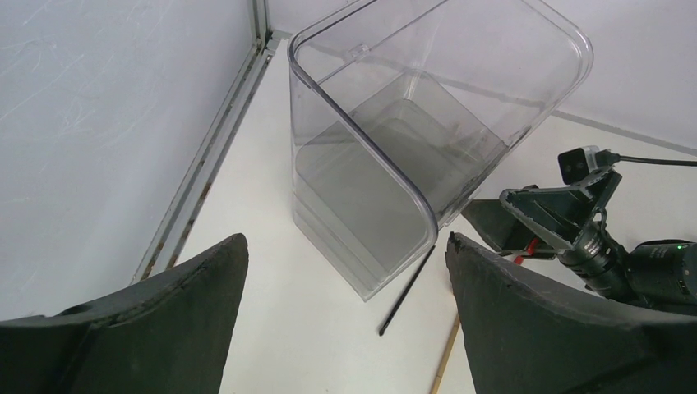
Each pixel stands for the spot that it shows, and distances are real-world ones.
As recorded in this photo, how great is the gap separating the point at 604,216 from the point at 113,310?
17.03 inches

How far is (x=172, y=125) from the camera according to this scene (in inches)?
20.54

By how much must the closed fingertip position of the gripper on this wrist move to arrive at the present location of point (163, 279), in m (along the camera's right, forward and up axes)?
(-0.049, -0.054, -0.004)

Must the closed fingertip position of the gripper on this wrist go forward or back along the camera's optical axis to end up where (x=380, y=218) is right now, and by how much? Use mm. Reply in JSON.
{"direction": "forward", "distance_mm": 152}

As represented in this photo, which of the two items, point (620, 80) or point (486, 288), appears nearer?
point (486, 288)

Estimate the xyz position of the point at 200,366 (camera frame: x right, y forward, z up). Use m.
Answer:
(-0.043, 0.101, -0.049)

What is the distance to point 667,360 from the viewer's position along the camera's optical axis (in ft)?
0.162

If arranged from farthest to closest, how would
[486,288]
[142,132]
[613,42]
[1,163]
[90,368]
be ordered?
[613,42] > [142,132] > [1,163] > [486,288] > [90,368]

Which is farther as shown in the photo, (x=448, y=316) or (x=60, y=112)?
(x=448, y=316)

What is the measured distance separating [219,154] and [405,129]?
317 millimetres

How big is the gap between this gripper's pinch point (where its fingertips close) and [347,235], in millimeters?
244

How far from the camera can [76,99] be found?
340mm

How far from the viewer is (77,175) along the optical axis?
0.367 metres

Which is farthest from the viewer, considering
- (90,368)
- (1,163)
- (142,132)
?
(142,132)

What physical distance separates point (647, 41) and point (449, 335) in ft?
1.876

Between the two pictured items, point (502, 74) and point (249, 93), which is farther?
point (249, 93)

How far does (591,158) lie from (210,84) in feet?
1.887

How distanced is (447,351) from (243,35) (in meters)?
0.656

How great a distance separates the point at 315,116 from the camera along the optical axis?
26.8 centimetres

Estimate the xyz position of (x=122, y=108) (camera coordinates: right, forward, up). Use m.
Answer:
(-0.264, 0.407, 0.104)

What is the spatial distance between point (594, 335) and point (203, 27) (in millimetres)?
609

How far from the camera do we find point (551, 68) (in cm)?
35.8

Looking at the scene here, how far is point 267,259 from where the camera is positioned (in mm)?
520

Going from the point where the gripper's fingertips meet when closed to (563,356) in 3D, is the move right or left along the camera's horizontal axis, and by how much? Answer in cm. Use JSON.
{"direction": "right", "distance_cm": 4.3}

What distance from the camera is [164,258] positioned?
52.7cm

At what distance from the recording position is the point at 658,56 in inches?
23.06

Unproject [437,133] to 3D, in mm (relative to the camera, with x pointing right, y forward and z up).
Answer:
(133, 538, 99)
